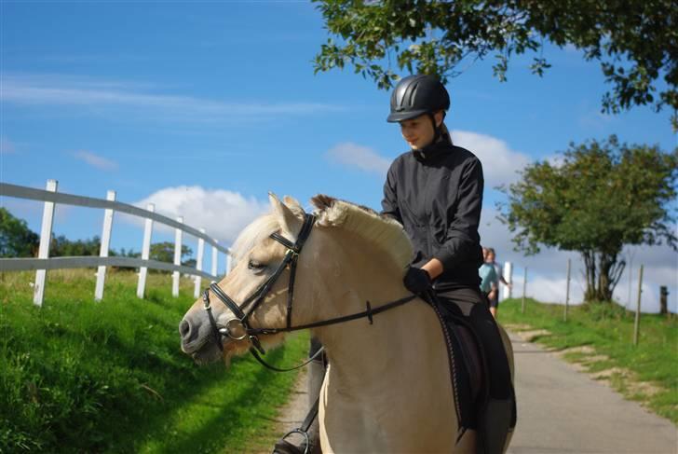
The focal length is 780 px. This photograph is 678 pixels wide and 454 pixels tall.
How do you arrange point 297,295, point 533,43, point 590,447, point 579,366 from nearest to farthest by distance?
1. point 297,295
2. point 590,447
3. point 533,43
4. point 579,366

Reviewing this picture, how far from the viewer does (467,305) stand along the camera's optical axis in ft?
14.6

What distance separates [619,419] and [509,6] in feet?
22.0

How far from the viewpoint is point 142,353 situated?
884 cm

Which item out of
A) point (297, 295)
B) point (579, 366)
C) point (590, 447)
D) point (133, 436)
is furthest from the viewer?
point (579, 366)

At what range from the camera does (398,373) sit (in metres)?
3.90

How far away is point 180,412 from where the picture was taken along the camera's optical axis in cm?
822

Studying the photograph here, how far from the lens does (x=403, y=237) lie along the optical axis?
404 centimetres

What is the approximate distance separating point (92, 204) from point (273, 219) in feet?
20.9

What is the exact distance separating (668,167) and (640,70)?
22779mm

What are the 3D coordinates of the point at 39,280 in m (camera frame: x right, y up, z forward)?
(-3.15, -0.56, 8.18)

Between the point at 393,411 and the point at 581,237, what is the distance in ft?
97.5

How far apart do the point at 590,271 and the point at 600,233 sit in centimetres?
458

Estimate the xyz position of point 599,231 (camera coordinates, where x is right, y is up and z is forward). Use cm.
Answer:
(1059, -19, 3161)

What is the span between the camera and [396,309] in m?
4.02

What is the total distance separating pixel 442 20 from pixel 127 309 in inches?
256

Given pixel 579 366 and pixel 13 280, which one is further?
pixel 579 366

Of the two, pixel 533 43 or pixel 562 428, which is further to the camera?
pixel 533 43

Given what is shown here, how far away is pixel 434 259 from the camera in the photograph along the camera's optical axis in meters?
4.23

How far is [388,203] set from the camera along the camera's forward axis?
4754mm

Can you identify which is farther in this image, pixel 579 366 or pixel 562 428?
pixel 579 366

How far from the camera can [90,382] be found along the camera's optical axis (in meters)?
7.21

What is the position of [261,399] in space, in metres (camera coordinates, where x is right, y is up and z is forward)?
(-1.00, -2.23, 10.04)
